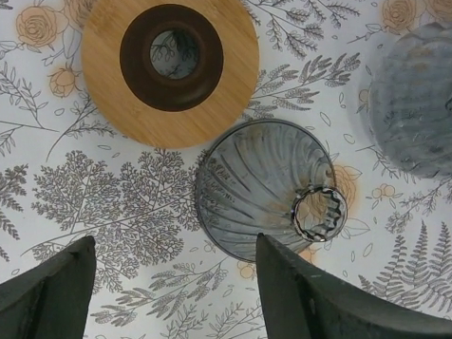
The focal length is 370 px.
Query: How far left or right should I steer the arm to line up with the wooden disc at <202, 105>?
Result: Right: 0.7 in
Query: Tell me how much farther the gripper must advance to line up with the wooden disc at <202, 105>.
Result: Around 5.2 in
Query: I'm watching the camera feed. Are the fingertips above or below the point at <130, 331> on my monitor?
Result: Above
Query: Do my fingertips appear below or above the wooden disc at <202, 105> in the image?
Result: Below
